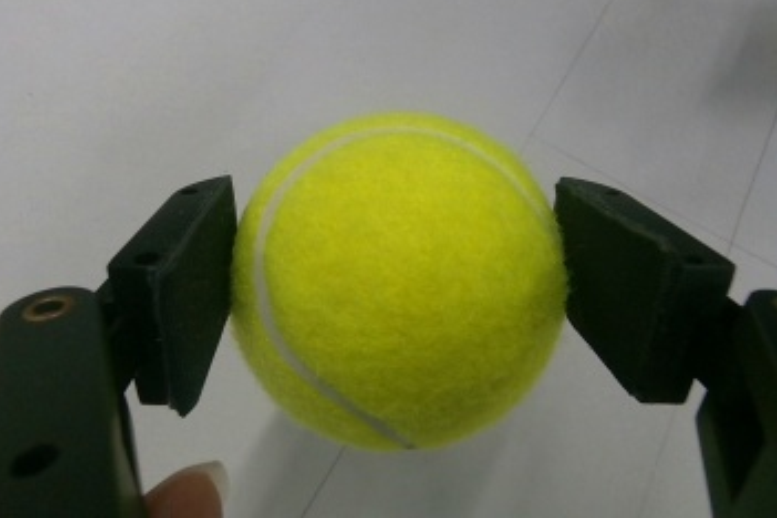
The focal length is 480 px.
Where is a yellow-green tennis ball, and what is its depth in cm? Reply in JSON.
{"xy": [399, 268], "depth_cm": 8.4}
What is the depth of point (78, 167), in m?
0.190
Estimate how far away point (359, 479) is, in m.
0.151
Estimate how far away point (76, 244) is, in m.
0.176
